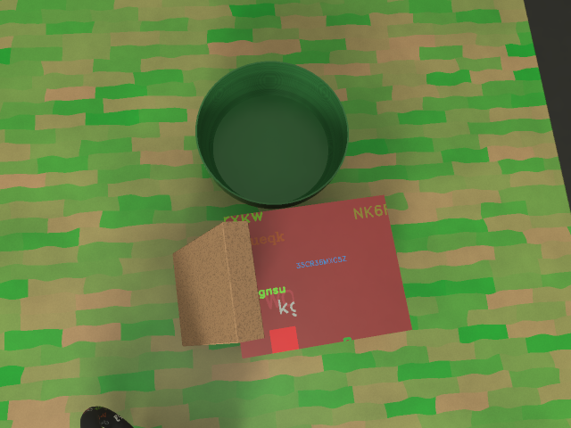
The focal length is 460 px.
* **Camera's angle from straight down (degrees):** 13
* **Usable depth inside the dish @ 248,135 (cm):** 3.3
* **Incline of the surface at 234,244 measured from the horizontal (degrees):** 26
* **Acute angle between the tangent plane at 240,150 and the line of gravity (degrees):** 90
